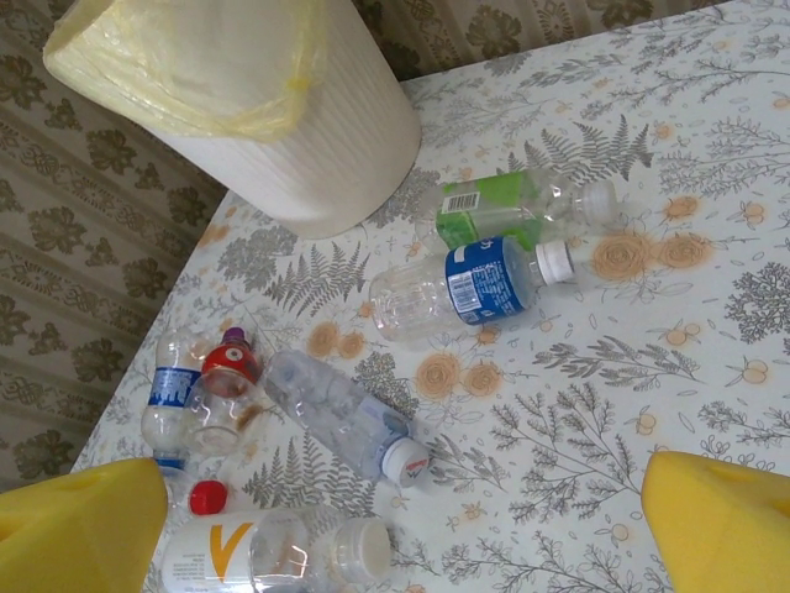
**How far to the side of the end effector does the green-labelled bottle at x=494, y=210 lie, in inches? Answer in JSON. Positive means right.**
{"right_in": 3}

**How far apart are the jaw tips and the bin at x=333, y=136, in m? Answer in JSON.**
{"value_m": 0.42}

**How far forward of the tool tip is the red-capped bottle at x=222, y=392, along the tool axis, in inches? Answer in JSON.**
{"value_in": 13}

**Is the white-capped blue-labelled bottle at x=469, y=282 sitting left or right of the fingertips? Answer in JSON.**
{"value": "right"}

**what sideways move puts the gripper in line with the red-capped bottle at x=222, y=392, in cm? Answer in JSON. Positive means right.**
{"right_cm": -17}

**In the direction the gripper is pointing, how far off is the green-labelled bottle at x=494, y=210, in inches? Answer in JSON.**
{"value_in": 12}

